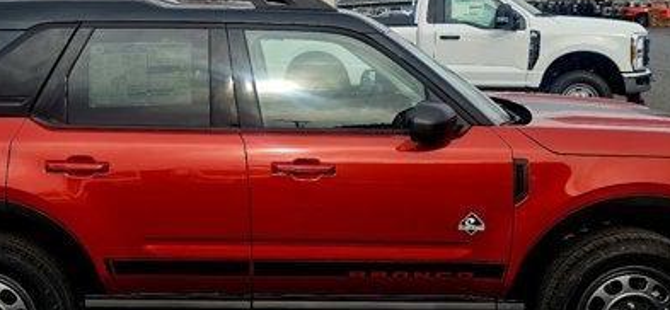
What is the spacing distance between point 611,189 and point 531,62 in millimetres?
7445

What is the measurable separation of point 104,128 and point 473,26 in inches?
319

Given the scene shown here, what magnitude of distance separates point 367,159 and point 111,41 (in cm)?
117

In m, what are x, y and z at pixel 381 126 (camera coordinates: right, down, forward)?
(0.19, -0.12, 3.32)

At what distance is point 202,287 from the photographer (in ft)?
10.8

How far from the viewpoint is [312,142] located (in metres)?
3.20

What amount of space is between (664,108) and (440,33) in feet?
13.2

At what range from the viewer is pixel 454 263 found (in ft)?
10.7

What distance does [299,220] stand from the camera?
318 cm

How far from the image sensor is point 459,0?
426 inches

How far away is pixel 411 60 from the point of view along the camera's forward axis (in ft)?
11.2

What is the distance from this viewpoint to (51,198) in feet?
10.1

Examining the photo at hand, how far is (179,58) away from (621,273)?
2017 mm

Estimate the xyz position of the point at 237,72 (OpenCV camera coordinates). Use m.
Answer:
(-0.40, -0.34, 3.29)

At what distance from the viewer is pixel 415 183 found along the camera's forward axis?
318 cm

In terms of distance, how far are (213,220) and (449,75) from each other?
123 centimetres

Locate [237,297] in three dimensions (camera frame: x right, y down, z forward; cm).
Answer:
(-41, 60, 330)

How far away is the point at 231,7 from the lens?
3.43 meters
